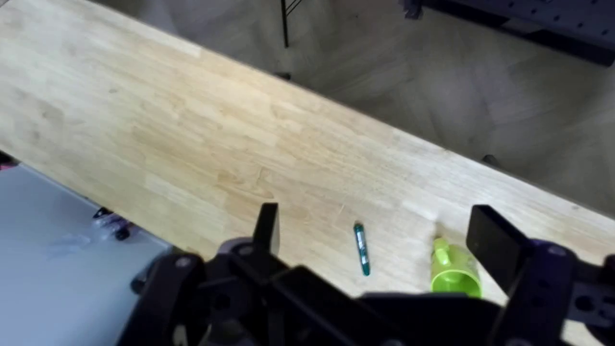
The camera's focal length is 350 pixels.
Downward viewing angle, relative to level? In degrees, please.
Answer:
Roughly 64°
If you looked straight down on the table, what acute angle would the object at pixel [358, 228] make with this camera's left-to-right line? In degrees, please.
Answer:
Roughly 76°
